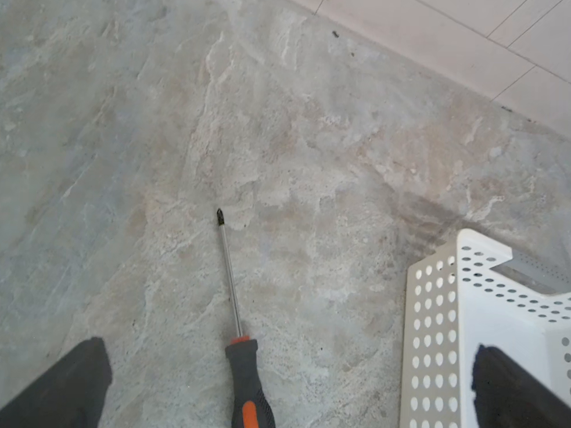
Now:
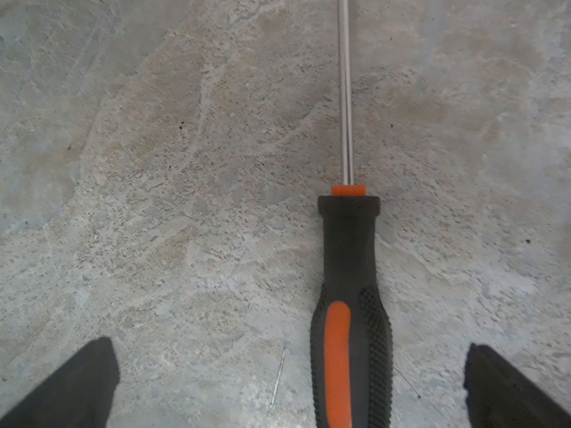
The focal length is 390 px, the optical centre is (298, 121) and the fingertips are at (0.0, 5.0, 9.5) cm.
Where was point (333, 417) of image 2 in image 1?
out of view
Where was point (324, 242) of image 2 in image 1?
[231, 374]
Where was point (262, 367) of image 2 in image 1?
out of view
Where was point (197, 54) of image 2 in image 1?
[141, 275]
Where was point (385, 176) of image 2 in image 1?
[254, 330]
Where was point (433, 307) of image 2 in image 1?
[287, 399]
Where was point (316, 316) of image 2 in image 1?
[234, 419]
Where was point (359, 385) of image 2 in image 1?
out of view
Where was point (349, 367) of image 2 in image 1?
out of view
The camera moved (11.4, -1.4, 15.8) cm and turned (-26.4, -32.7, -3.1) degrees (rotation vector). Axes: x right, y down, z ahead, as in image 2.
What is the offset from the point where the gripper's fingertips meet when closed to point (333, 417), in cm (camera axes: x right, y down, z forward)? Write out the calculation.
Same point in image 1: out of view, so can't triangulate
Depth ≈ 13.6 cm
Right of the camera ≈ 1.2 cm
Down from the camera ≈ 9.7 cm
From the fingertips = (right, down, depth) - fingertips = (1.2, 9.7, 13.6) - (0.0, 5.0, 9.5) = (1.2, 4.7, 4.1) cm
Between the fingers? no
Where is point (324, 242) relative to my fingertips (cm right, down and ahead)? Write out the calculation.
Same point in image 1: (231, 374)
Lens distortion: small
Without the rotation = (231, 374) rotated by (26.4, 32.7, 3.1) degrees = (451, 172)
Disparity in x = 451 - 324 = 127 px
Pixels from centre = 451 - 298 = 153 px
Depth = (focal length × move right - pixels from centre × move ahead) / disparity = (390 × 11.4 - 153 × 15.8) / 127 = (4446 - 2417.4) / 127 = 2028.6 / 127 = 16.0 cm
Right of the camera ≈ 1.0 cm
Down from the camera ≈ 4.7 cm
From the fingertips = (right, down, depth) - fingertips = (1.0, 4.7, 16.0) - (0.0, 5.0, 9.5) = (1.0, -0.3, 6.5) cm
Between the fingers? no
